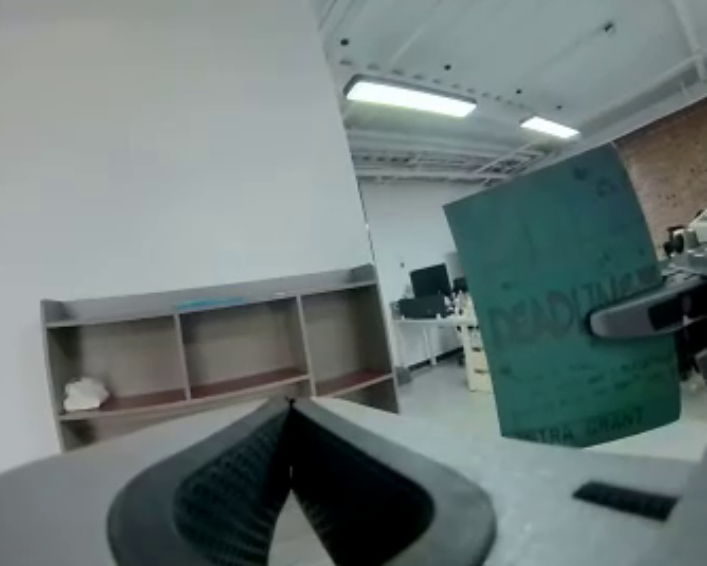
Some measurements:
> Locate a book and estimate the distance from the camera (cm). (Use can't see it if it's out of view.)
[574, 304], 26.2 centimeters
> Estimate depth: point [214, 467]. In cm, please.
6.5 centimeters
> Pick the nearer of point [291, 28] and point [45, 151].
point [45, 151]
